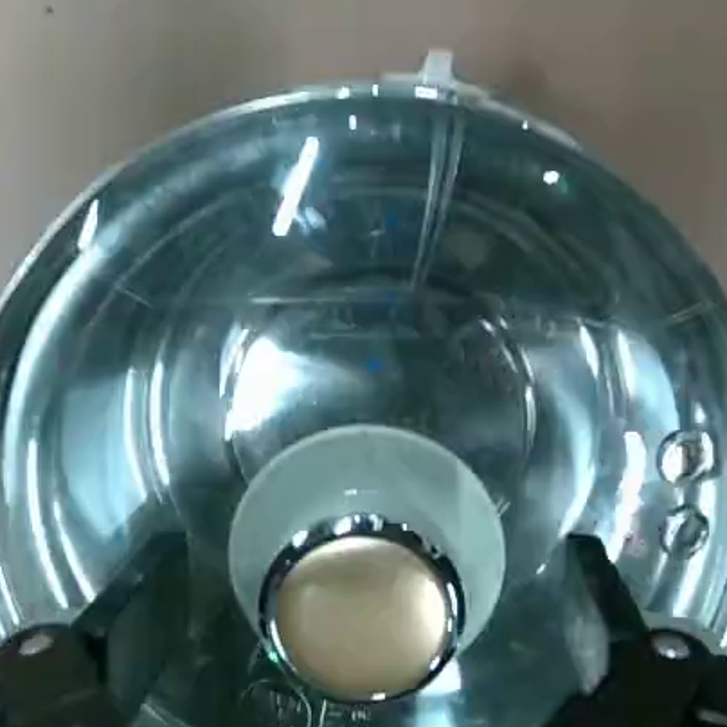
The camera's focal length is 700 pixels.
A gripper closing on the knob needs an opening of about 57 millimeters.
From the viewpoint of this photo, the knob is 132 millimeters away.
